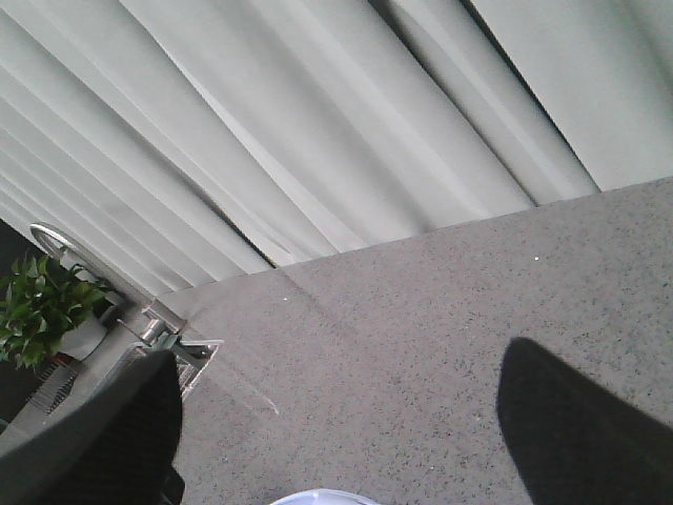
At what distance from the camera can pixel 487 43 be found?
489mm

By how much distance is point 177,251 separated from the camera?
126.8 centimetres

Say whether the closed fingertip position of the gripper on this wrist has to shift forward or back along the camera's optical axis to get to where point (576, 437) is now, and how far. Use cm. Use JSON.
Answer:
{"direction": "back", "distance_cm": 3.1}

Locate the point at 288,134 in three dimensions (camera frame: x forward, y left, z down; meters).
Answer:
(0.705, 0.071, -0.147)

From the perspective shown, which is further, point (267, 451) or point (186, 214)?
point (186, 214)

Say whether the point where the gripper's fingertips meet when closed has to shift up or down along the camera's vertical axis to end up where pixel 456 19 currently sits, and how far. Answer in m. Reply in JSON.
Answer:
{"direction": "up", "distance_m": 0.237}

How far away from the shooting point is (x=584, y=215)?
21.09 inches

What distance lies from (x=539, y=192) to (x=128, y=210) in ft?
3.07

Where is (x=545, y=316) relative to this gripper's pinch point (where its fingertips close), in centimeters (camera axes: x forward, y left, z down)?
(35.6, -18.7, 3.6)

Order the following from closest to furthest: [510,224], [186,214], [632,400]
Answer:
[632,400]
[510,224]
[186,214]

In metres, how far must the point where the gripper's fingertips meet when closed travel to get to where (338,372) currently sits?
0.54

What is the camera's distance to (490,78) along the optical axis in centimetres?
50.6

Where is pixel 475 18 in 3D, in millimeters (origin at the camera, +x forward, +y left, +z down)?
(486, -127, -209)

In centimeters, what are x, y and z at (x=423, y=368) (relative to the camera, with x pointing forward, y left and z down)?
(53.5, -8.6, 13.2)

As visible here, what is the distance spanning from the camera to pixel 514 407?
111mm

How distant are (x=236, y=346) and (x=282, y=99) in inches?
17.88

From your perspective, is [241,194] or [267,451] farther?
[241,194]

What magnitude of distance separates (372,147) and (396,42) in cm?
17.1

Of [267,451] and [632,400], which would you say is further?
[267,451]

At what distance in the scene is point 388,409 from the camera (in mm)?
527

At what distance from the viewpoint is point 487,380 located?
1.530 feet

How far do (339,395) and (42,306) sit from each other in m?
1.32

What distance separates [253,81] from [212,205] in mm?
429

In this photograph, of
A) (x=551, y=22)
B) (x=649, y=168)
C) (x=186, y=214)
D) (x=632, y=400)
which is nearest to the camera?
(x=632, y=400)

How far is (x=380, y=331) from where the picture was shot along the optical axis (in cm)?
63.7

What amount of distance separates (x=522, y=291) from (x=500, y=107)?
0.615ft

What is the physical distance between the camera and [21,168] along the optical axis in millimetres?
1307
